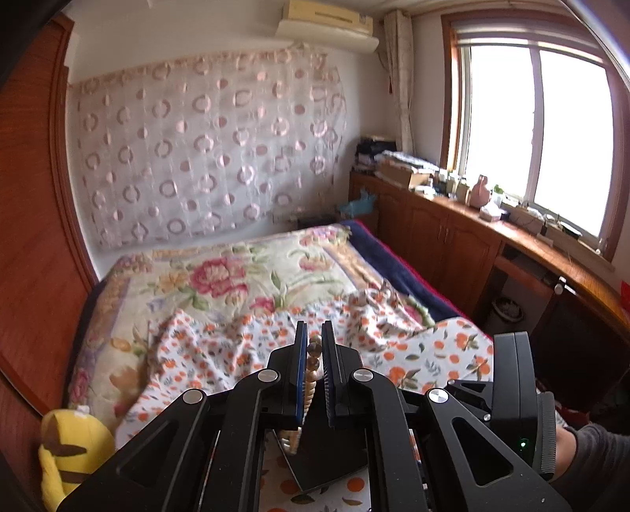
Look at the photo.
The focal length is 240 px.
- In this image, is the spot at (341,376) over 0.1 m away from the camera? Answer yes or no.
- No.
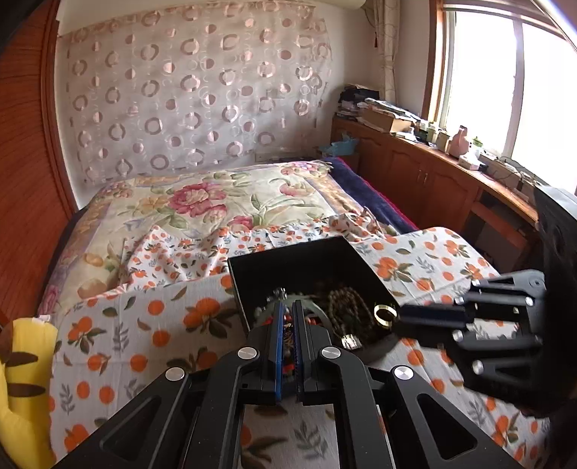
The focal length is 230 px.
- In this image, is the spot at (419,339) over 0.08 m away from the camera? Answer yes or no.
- Yes.
